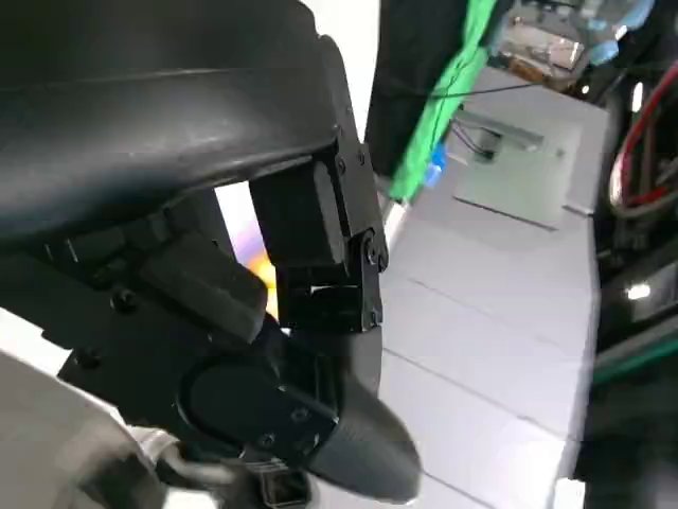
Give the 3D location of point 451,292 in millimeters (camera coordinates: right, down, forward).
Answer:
(552, 186, 2154)

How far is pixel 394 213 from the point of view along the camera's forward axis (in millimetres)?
1352

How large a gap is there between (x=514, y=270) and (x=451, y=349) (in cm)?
59.3

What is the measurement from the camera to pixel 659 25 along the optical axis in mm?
4759

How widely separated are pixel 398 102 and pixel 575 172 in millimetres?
2235

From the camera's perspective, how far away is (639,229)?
4327 millimetres

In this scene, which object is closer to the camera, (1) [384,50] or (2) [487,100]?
(1) [384,50]

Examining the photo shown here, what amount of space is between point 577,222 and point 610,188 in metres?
3.286

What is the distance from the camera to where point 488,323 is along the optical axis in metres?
2.090

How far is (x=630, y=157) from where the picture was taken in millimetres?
5215

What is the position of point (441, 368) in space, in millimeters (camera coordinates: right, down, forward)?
(456, 532, 1969)

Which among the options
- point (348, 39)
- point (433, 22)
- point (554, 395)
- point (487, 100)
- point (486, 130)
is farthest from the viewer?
point (487, 100)

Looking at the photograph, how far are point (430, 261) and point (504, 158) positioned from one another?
824mm

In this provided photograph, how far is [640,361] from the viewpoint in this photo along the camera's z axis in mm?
3404

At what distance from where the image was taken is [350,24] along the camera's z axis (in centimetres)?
47.0

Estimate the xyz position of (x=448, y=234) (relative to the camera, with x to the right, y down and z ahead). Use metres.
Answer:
(0.576, -0.118, 2.318)

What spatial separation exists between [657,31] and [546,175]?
197.63 inches

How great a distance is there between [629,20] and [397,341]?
4.857 ft

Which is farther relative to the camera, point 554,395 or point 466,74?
point 554,395

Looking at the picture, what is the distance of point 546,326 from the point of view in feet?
6.949

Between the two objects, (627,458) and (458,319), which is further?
(627,458)

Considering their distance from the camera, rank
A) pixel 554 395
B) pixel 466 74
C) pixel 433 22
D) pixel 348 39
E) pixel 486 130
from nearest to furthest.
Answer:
pixel 348 39 → pixel 433 22 → pixel 466 74 → pixel 486 130 → pixel 554 395

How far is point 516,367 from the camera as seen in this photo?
200.1 cm
